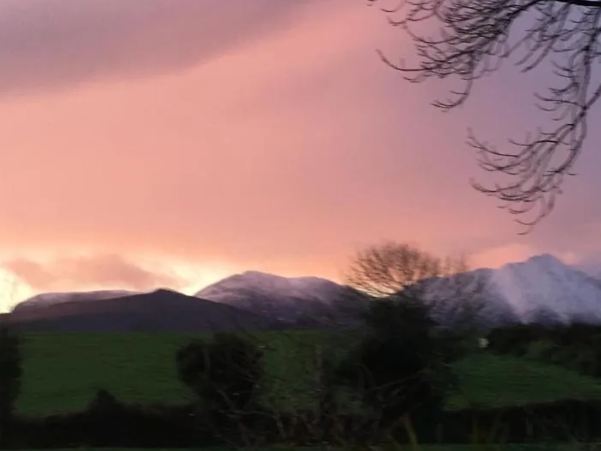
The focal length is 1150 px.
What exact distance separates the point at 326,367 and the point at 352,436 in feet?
3.39

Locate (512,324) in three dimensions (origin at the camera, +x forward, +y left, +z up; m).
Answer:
(71.69, -13.13, -6.16)

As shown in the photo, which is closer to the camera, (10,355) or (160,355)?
(10,355)

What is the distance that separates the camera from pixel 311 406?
1095 centimetres

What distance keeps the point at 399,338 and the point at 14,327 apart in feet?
52.1

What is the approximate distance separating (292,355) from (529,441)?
8.56ft

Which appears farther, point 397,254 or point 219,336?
point 397,254

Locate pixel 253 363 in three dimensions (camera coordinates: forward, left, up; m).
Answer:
(11.60, 0.47, -1.38)

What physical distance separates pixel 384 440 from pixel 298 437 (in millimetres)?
890

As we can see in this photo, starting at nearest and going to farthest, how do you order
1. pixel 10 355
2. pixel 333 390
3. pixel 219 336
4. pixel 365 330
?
1. pixel 333 390
2. pixel 219 336
3. pixel 365 330
4. pixel 10 355

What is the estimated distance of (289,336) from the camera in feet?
40.1

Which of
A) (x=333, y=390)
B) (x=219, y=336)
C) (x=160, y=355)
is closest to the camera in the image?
(x=333, y=390)

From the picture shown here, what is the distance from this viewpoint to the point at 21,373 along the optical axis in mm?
44653

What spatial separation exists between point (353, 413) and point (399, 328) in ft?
96.2

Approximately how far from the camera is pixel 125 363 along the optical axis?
59.8 meters

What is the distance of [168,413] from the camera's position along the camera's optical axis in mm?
41665

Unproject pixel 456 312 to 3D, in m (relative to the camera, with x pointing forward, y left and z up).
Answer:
(44.51, -6.00, -3.36)

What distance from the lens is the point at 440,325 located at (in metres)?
43.4

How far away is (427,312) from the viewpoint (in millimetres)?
42206

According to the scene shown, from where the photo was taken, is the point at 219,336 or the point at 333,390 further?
the point at 219,336

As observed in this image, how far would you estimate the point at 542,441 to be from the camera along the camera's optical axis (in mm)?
11221

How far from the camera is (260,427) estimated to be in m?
11.2

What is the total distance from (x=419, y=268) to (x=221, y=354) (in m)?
24.7
